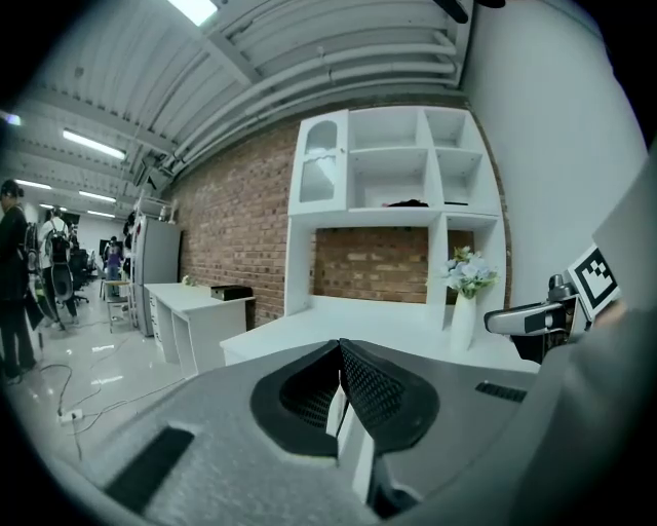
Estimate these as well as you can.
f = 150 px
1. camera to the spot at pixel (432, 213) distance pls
56.4 cm
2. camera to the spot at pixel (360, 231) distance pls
91.7 cm
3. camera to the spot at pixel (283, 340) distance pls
47.5 cm
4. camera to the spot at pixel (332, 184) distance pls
66.0 cm
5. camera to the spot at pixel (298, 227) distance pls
79.5 cm
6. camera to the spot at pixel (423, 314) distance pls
71.8 cm
